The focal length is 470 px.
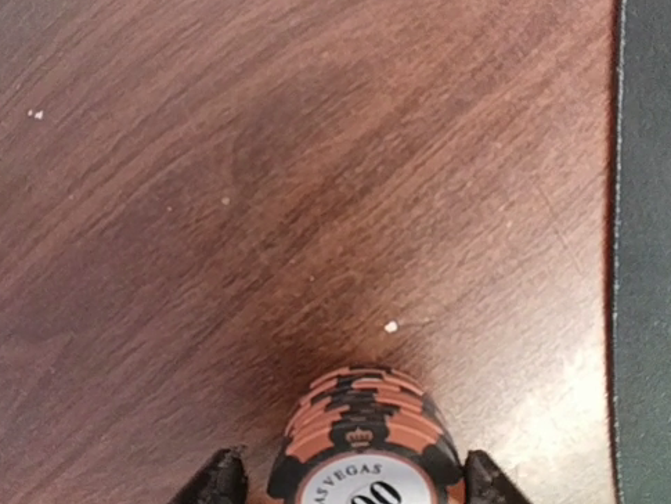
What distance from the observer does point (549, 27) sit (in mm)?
102

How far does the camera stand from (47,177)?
10.9 cm

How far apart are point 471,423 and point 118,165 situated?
112 mm

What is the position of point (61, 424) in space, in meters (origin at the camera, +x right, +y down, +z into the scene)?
(-0.081, 0.052, 0.116)

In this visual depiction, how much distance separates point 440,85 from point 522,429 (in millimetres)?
91

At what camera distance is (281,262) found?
0.359 feet

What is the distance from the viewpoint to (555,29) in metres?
0.102

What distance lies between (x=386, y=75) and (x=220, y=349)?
7.8 cm

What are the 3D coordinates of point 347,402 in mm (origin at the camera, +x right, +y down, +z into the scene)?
(2, 30, 91)

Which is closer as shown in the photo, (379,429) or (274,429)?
(379,429)

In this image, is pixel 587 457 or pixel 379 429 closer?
pixel 379 429

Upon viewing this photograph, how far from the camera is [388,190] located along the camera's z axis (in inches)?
4.22

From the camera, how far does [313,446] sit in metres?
0.079

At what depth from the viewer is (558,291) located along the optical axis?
0.108m

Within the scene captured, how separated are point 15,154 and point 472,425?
145 mm

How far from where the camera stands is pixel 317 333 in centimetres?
11.1

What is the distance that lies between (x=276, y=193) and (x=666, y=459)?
0.461 ft

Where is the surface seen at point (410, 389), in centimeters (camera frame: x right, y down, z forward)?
(1.7, 3.1, 10.0)

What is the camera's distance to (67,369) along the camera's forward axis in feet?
0.374
